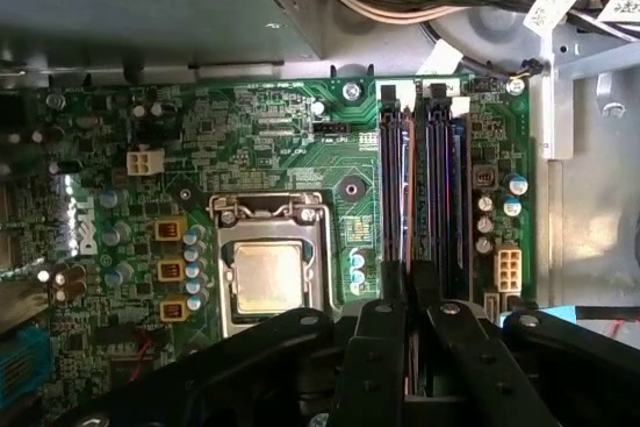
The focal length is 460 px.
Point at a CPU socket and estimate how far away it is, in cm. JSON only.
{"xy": [272, 234], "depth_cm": 20.3}
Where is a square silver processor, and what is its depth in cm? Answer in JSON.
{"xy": [270, 269], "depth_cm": 20.3}
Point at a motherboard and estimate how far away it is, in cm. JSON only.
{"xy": [177, 214], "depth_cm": 20.5}
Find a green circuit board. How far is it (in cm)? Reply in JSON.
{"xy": [246, 136], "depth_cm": 20.4}
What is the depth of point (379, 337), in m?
0.100
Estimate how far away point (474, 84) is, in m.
0.201
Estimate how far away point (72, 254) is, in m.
0.208
